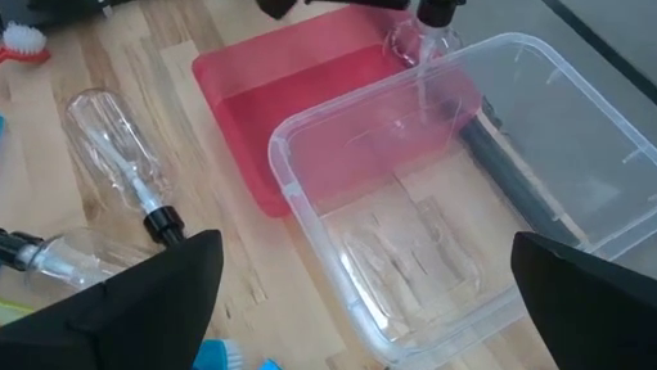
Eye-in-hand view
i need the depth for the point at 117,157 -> 39.2 cm.
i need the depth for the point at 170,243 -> 36.6 cm.
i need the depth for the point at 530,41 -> 37.7 cm.
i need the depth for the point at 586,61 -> 173.3 cm.
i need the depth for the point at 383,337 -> 25.7 cm.
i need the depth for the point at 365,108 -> 34.3 cm.
